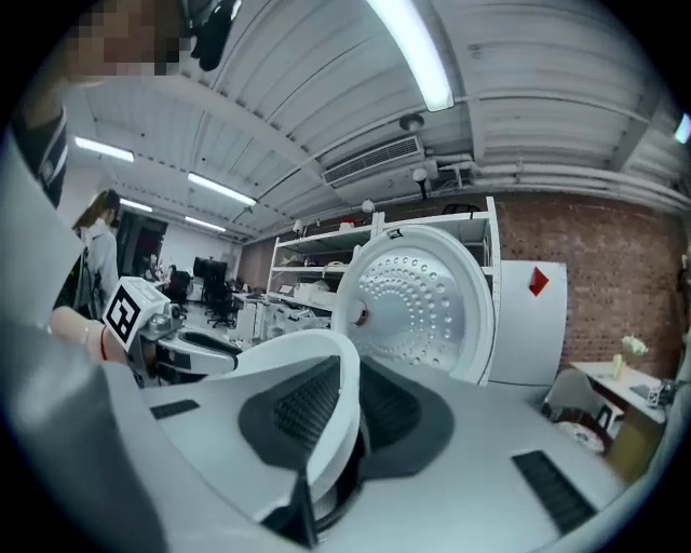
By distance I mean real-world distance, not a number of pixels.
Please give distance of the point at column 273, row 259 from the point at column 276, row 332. 122.3 cm
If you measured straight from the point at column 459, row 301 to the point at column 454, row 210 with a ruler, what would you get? 135.8 cm
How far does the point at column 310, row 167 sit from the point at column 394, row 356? 233.2 cm
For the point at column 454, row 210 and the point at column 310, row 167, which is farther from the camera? the point at column 310, row 167
